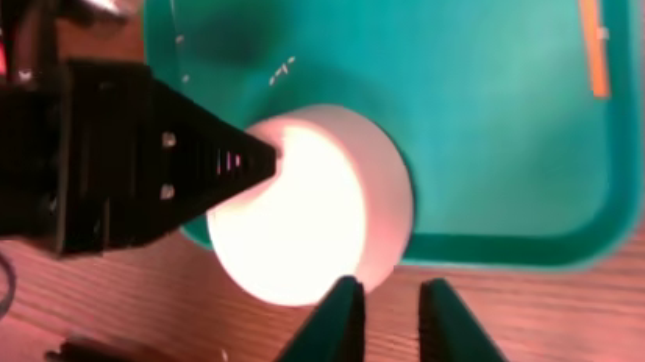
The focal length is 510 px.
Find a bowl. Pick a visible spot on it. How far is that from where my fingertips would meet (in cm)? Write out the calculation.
Where the fingertips would meet: at (388, 305), depth ~ 9.5 cm
Bowl: at (310, 223), depth ~ 25.8 cm
Ahead = object depth - fingertip depth = 25.8 - 9.5 = 16.3 cm
Right of the fingertips ~ -4.0 cm
Down from the fingertips ~ 1.8 cm
Total distance = sqrt(ahead**2 + right**2 + down**2) = sqrt(16.3**2 + (-4.0)**2 + 1.8**2) = 16.9 cm
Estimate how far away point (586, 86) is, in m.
0.258
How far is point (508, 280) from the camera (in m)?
0.287
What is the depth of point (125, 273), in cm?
39.3
